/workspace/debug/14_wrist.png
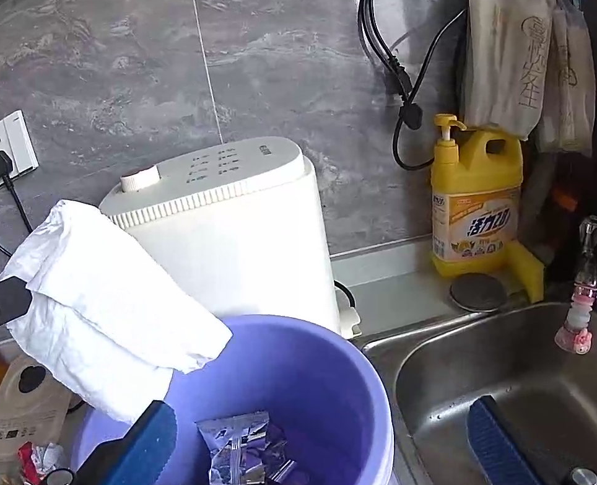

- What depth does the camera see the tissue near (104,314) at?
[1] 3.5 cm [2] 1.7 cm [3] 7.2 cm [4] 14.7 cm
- [4] 14.7 cm
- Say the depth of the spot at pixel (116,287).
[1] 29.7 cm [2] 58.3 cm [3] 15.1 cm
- [3] 15.1 cm
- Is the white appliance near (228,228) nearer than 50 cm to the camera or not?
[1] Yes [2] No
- [1] Yes
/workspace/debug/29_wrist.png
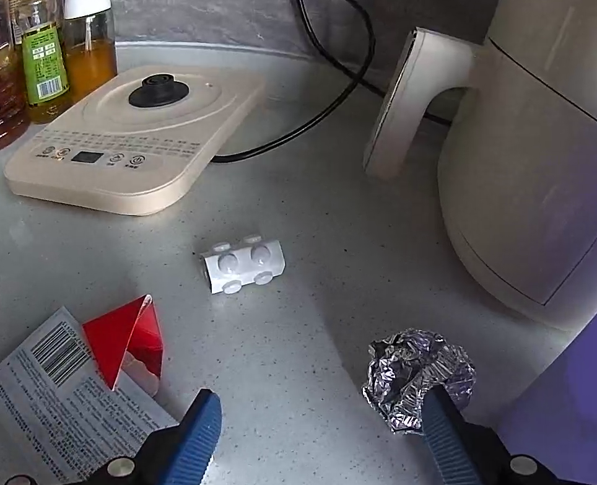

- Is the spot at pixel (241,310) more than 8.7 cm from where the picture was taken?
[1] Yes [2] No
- [1] Yes
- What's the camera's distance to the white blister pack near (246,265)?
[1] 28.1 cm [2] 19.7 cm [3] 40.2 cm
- [2] 19.7 cm
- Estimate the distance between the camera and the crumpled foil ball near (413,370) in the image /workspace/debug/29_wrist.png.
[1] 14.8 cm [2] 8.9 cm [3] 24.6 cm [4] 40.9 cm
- [1] 14.8 cm
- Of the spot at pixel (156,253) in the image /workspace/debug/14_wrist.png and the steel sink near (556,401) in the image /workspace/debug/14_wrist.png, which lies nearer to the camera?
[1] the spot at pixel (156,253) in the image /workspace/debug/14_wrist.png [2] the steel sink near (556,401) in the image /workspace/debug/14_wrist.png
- [1] the spot at pixel (156,253) in the image /workspace/debug/14_wrist.png
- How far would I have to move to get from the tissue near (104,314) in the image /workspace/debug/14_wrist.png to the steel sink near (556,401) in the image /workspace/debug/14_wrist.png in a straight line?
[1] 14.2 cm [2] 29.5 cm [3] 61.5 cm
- [3] 61.5 cm
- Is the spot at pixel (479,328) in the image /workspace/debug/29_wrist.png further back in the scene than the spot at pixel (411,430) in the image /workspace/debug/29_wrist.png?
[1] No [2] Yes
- [2] Yes
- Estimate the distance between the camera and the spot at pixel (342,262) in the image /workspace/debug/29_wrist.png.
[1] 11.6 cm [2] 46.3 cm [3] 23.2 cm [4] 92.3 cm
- [3] 23.2 cm
